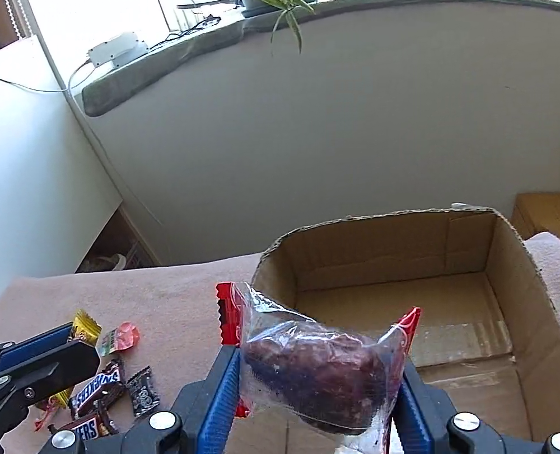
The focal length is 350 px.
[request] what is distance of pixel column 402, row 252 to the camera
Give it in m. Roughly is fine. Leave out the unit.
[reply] 0.24
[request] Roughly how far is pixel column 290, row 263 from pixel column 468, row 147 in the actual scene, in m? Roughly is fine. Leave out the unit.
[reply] 0.53
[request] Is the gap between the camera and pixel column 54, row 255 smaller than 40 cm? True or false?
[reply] False.
